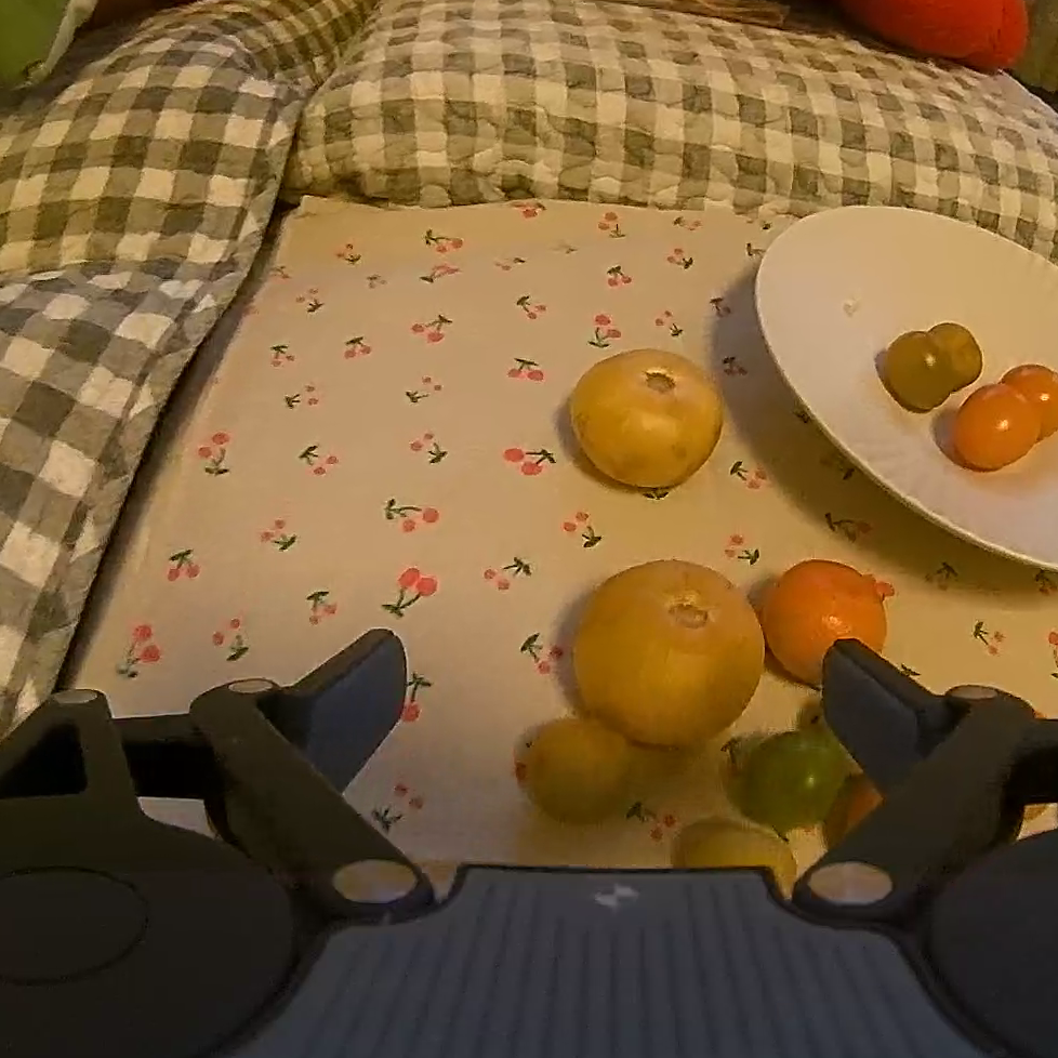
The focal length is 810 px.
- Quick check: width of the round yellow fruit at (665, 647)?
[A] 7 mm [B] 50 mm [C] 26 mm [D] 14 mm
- B
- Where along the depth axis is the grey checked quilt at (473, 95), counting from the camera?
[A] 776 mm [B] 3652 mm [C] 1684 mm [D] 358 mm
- D
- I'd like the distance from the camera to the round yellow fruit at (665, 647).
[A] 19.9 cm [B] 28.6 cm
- A
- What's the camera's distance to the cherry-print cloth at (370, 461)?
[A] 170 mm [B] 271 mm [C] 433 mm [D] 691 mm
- B
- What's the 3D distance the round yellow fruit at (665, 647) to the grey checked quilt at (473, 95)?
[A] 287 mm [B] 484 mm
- A
